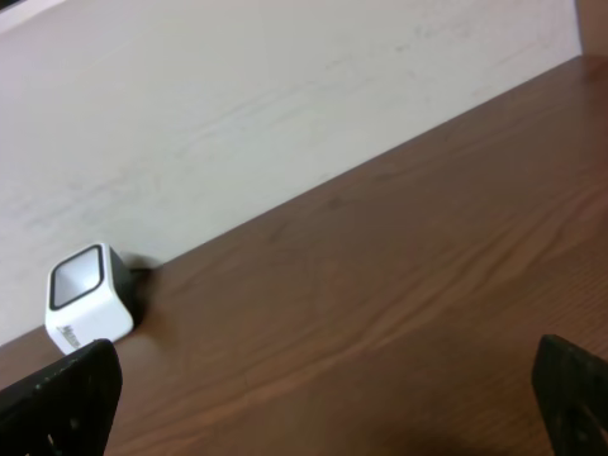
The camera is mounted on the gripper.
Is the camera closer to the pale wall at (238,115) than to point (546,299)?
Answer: No.
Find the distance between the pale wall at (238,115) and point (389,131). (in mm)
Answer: 215
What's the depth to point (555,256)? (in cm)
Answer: 31.4
